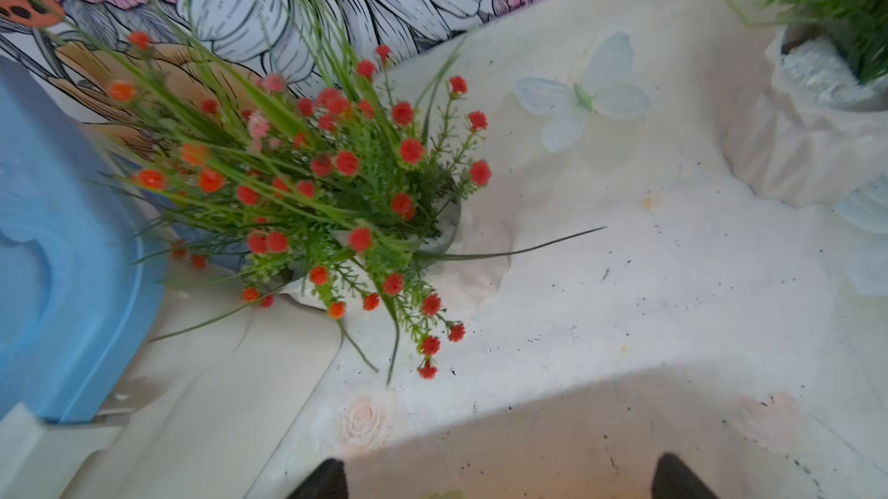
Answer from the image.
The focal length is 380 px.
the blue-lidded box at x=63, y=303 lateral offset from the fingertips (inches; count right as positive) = -8
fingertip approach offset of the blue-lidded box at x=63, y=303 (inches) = 3
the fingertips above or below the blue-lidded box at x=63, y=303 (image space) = below
